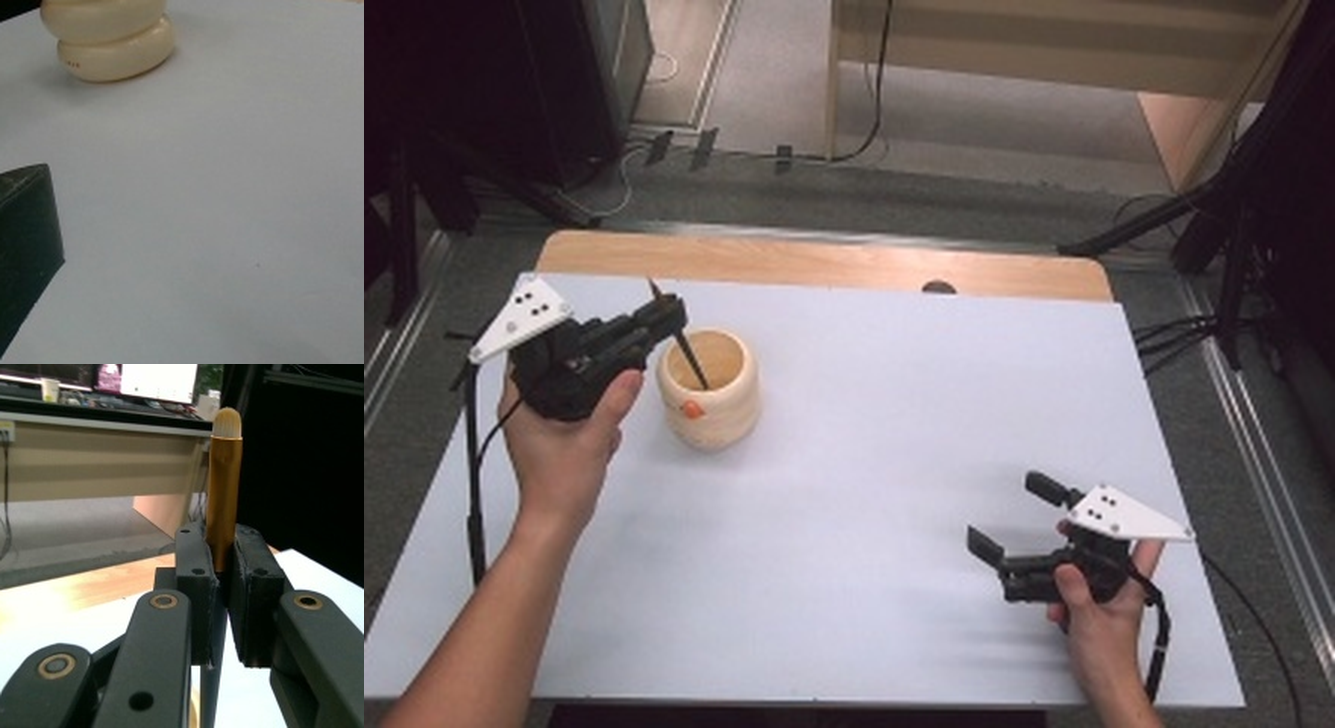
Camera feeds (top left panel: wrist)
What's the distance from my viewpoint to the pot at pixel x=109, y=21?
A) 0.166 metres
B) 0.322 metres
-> B
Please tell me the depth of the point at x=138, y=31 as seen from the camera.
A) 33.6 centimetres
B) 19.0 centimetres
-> A
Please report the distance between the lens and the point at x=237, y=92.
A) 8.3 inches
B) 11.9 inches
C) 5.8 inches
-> B
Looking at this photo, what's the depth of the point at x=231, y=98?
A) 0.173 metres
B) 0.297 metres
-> B
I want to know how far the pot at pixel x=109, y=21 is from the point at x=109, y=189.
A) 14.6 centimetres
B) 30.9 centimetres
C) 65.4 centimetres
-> A
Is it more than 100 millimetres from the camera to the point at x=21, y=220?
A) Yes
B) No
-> B
